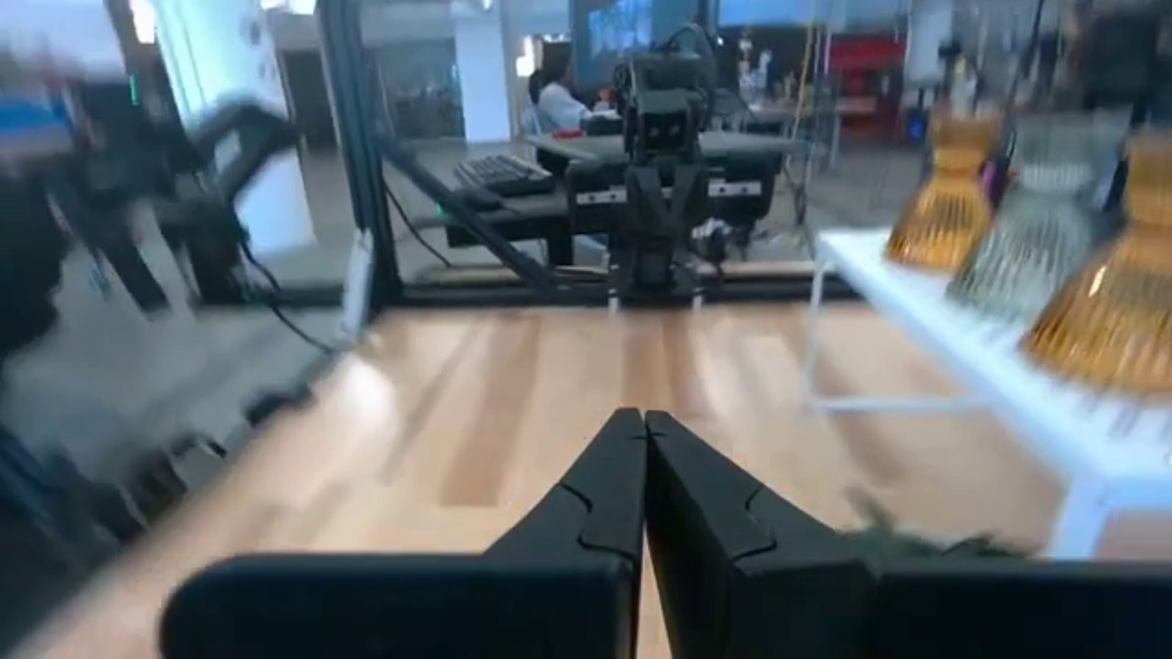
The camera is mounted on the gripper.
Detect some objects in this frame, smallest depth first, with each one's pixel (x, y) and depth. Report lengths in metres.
1. white metal rack: [1112, 453]; 0.190 m
2. amber glass vase: [1110, 326]; 0.229 m
3. amber glass vase: [942, 222]; 0.372 m
4. black keyboard: [506, 176]; 1.175 m
5. computer monitor: [1117, 59]; 3.410 m

